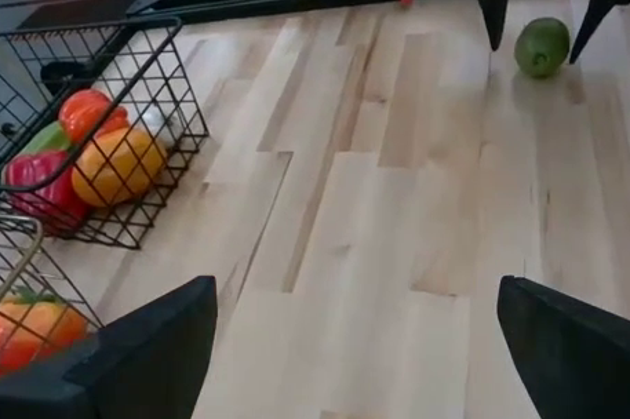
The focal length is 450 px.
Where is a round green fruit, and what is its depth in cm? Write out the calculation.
Pixel: (543, 40)
Edge pixels: (519, 35), (564, 58)
Size in pixels = √((564 − 519)² + (58 − 35)²) = 51 px
Real size ≈ 4.6 cm
Depth = focal length × real size / size in pixels = 450 × 4.6 / 51 = 40.6 cm
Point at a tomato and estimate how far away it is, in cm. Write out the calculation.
Pixel: (120, 163)
Edge pixels: (112, 133), (126, 200)
Size in pixels = √((126 − 112)² + (200 − 133)²) = 68 px
Real size ≈ 6.6 cm
Depth = focal length × real size / size in pixels = 450 × 6.6 / 68 = 43.7 cm
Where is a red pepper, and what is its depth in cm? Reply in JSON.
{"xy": [54, 204], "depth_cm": 41.7}
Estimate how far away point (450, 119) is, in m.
0.424
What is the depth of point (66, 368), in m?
0.063
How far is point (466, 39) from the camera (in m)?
0.497
